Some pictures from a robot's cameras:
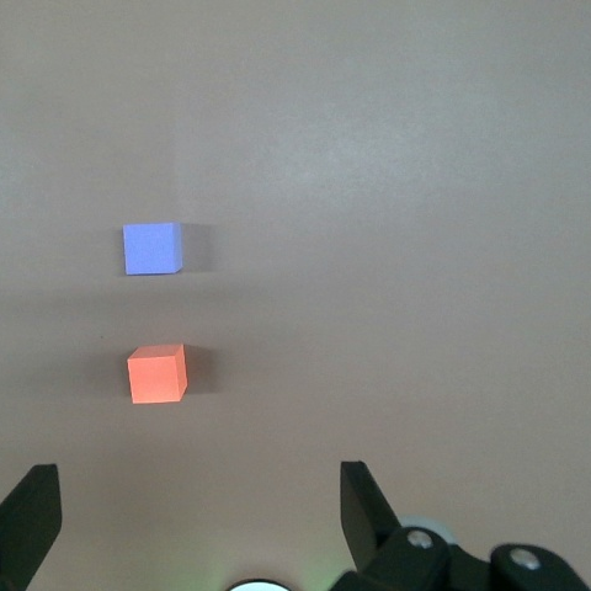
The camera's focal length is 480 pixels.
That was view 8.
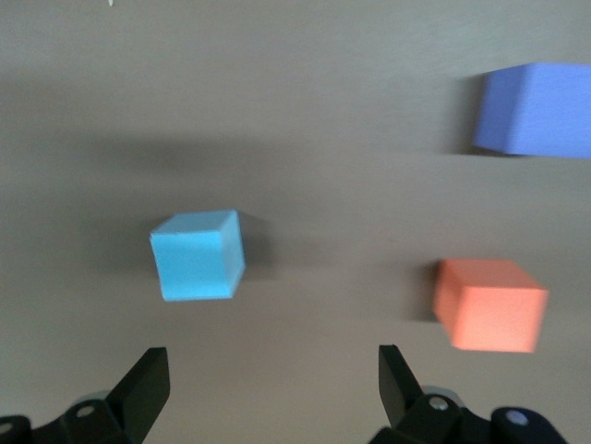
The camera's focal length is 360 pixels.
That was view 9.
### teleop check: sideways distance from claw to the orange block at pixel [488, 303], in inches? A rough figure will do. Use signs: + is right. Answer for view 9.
+7

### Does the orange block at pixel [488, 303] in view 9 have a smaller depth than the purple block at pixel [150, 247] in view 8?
Yes.

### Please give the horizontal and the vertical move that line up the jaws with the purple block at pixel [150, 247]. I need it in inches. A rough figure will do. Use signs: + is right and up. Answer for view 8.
[-3, +3]

